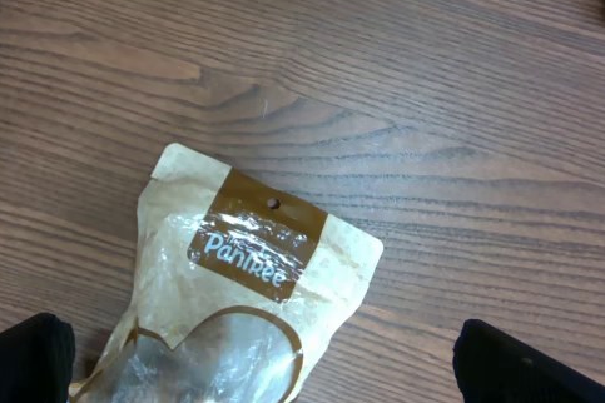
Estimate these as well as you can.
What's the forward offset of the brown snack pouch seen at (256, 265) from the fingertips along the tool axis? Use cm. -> 13.5 centimeters.
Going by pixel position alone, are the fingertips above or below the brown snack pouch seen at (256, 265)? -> Below.
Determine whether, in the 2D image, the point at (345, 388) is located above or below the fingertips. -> Below.
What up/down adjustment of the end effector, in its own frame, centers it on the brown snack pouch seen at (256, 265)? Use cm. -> Down 7.8 centimeters.
